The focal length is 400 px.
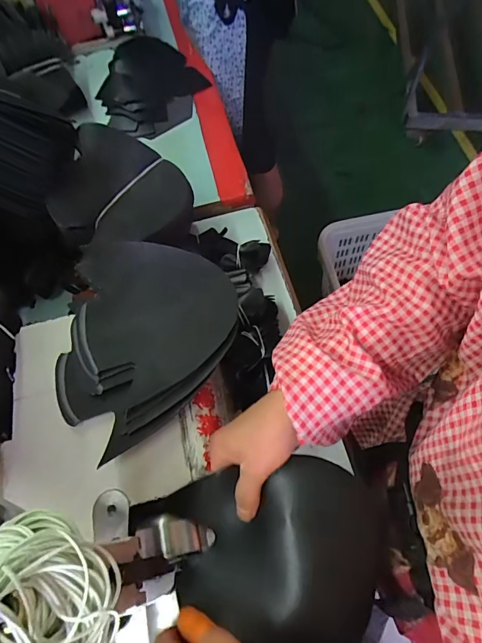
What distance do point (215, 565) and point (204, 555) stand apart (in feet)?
0.04

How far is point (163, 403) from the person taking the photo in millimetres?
395

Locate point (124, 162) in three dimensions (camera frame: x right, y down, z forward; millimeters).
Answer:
(-164, -222, 563)

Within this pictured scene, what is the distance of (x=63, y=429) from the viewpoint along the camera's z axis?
41.3 cm

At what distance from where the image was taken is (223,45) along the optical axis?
80.8 cm

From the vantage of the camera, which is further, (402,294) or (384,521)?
(384,521)

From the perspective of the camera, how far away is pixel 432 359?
0.38 m

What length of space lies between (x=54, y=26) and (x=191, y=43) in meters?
0.27

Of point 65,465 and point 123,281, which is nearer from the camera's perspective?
point 65,465

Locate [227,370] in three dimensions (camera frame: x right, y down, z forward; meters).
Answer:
(-0.019, 0.064, 0.534)

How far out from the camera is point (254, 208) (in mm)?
684

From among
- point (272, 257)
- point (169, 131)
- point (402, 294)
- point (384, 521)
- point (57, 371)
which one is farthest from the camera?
point (169, 131)

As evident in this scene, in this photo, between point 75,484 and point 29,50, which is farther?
point 29,50

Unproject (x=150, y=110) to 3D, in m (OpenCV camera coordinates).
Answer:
(-0.177, -0.413, 0.788)

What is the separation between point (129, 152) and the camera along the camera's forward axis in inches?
22.33

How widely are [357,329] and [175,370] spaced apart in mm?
189

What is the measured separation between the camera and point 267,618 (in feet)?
1.05

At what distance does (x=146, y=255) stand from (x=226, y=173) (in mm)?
313

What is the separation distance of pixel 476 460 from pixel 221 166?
0.60m

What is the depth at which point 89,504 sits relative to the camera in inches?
14.96

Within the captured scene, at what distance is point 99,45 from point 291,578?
105.5cm

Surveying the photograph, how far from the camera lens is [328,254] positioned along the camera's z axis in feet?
4.18

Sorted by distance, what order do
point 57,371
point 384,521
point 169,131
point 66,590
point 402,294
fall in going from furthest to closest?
point 169,131 > point 57,371 > point 384,521 > point 402,294 > point 66,590
